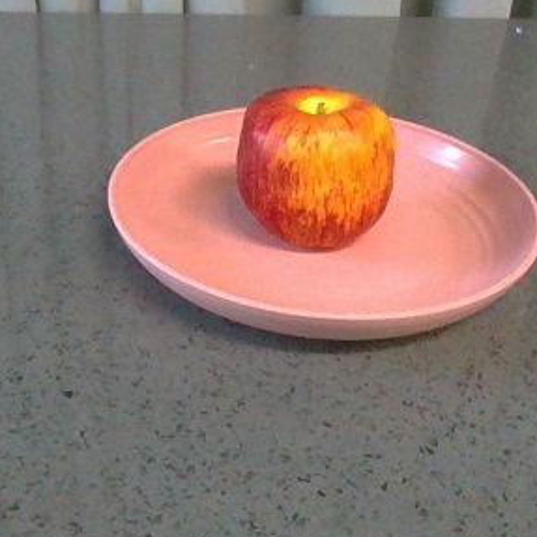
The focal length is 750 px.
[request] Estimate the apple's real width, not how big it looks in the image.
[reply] 68 millimetres.
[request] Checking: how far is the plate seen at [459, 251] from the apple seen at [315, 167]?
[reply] 84 millimetres.
